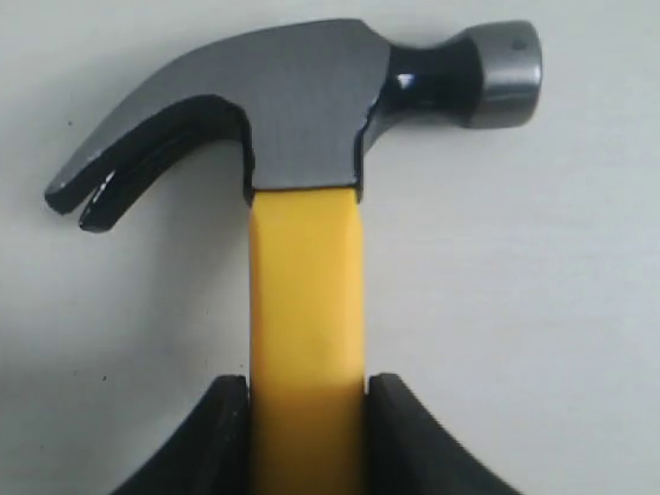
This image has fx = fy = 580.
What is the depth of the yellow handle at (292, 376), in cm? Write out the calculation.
Real span ≈ 2.1 cm
Opposite edges: (251, 378), (364, 374)
Span in pixels = √((364 - 251)² + (378 - 374)²) = 113 px
Depth = focal length · real span / span in pixels = 580 · 2.1 / 113 = 10.8 cm
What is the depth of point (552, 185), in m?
0.153
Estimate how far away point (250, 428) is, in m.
0.105
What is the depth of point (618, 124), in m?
0.150
